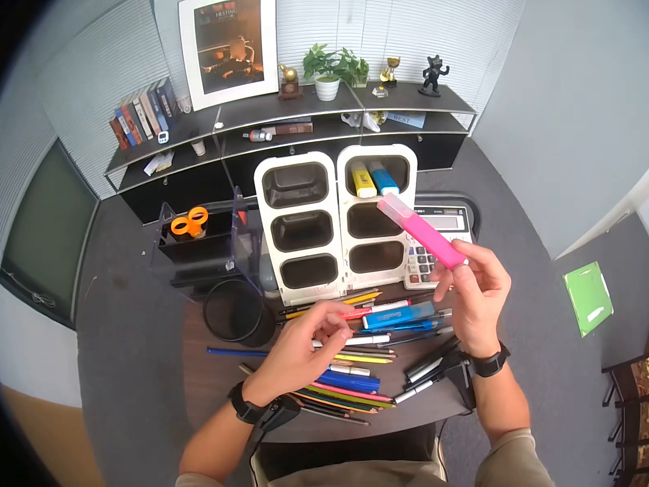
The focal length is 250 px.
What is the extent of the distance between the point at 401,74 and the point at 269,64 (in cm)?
77.0

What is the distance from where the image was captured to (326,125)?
4.045ft

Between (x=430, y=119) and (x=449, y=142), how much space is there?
0.204m

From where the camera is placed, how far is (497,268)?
9.11 inches

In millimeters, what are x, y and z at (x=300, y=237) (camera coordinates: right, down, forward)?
(-36, -8, 369)

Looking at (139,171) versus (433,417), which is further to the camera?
(139,171)

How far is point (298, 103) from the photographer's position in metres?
1.142

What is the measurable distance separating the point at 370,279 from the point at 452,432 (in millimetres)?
979

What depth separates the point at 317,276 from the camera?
37.8 cm

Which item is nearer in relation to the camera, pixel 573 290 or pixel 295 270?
pixel 295 270

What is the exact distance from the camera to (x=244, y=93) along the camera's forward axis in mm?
1108

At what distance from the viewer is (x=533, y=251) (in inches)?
49.21

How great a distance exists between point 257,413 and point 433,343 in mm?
297

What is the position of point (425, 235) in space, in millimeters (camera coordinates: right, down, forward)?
(106, -9, 250)

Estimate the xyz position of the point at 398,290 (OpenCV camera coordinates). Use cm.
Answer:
(12.9, 8.3, 42.1)

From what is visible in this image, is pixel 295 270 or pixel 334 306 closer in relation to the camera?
pixel 334 306

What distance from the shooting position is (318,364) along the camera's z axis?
290 mm

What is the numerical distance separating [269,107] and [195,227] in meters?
1.052

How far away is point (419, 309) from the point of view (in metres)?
0.380

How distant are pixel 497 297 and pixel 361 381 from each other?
228mm

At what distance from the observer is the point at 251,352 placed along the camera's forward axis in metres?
0.370
